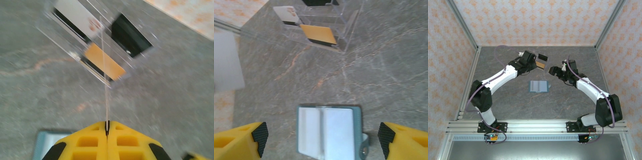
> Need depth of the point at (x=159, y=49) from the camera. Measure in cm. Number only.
39.8
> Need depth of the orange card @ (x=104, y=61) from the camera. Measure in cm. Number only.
26.3
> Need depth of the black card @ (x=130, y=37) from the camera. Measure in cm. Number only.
24.6
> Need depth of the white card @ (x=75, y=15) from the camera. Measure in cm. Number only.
23.0
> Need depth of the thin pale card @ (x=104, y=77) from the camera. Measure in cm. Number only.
28.8
